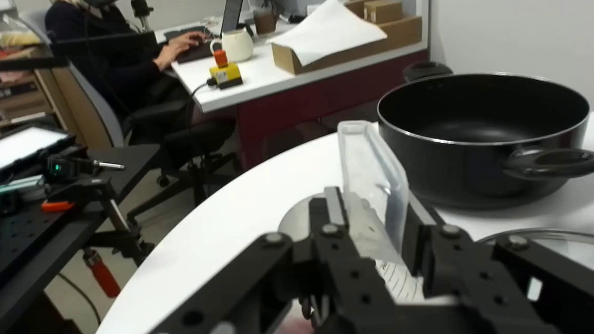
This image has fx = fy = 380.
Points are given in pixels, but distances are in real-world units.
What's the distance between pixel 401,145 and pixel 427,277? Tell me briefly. About 37.1 cm apart.
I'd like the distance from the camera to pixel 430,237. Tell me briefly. Estimated at 12.5 cm.
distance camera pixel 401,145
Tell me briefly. Close to 47.9 cm.
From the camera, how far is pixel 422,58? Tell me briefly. 126.7 cm or so.
